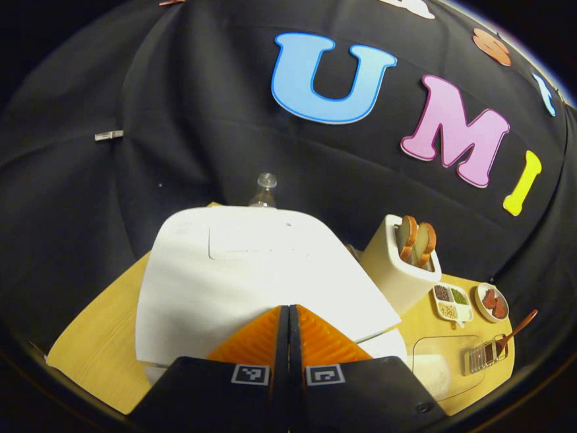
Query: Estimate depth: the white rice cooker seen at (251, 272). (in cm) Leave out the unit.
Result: 19.4
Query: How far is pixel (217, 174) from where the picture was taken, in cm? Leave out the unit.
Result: 58.6
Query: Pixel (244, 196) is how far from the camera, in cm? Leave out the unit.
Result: 61.3
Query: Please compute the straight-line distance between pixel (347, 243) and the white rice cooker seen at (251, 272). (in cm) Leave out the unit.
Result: 48.5
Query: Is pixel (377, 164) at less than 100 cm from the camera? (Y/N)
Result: Y
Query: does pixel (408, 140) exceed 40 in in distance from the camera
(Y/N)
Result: N
